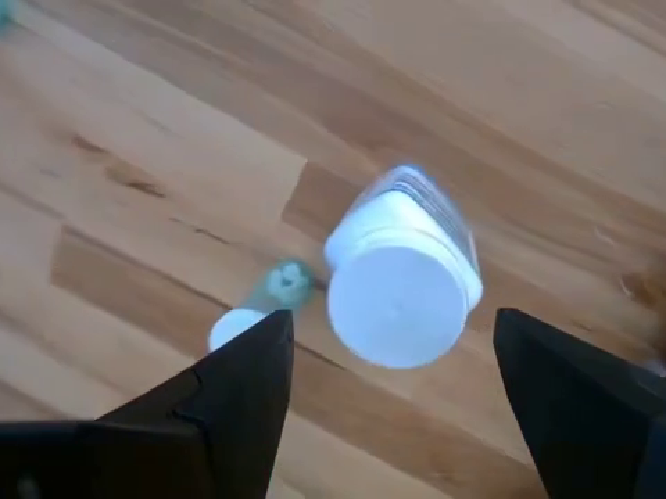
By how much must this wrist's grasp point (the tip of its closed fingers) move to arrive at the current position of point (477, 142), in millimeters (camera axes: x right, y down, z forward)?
(45, -64, 79)

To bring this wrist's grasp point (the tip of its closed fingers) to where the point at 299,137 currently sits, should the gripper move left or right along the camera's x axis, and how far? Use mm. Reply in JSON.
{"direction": "left", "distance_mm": 32}

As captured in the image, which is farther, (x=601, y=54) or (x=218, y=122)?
(x=218, y=122)

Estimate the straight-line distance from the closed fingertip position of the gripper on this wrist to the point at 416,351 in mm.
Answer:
10

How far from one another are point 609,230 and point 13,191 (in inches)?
11.54

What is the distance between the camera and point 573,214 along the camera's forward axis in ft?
0.618

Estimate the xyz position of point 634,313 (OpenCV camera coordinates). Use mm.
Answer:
(139, 30, 197)

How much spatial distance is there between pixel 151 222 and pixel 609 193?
0.704ft

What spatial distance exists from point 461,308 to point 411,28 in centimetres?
12.5

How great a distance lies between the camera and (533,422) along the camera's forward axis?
0.085m

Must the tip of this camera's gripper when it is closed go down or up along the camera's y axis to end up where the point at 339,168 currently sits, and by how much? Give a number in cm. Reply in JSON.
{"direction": "up", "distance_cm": 5.5}

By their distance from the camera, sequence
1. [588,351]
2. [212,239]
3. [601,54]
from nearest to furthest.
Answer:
[588,351]
[601,54]
[212,239]

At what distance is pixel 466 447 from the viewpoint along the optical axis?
23.9cm

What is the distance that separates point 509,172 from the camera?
0.617ft

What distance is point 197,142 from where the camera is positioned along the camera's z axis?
21.2cm

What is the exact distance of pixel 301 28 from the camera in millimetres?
186

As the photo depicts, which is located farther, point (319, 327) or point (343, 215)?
point (319, 327)

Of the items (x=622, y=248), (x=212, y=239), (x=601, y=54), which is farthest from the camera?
(x=212, y=239)

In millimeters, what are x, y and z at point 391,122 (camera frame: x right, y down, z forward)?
(26, -55, 191)

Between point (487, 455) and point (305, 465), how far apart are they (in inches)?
4.13

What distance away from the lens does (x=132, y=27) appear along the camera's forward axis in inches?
7.89

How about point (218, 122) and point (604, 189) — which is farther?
point (218, 122)

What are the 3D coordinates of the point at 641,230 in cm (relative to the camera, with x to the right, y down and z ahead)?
(13.3, -0.8, 18.5)

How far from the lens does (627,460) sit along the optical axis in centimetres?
6.0

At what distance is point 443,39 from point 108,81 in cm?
15.1

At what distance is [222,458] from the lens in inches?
2.53

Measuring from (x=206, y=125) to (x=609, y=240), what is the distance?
188 mm
